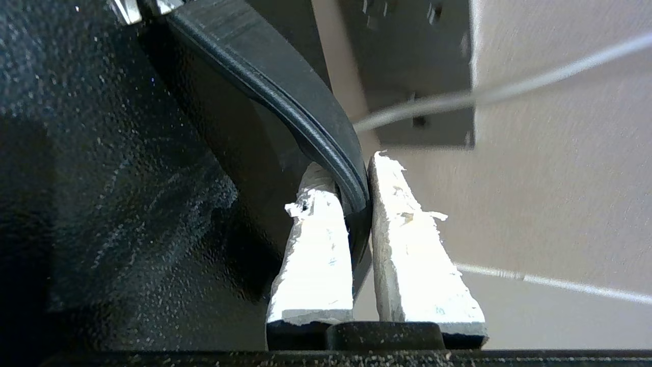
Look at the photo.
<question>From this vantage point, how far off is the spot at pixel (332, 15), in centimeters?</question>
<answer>Its depth is about 25.3 cm.</answer>
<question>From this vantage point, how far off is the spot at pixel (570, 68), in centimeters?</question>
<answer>Its depth is about 22.4 cm.</answer>
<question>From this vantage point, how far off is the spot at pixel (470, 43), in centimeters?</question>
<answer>Its depth is about 23.3 cm.</answer>
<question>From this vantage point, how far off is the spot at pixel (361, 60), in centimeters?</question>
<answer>Its depth is about 27.2 cm.</answer>
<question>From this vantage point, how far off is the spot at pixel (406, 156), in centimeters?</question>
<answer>Its depth is about 33.5 cm.</answer>
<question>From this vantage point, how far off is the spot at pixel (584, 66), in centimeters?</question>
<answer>Its depth is about 21.9 cm.</answer>
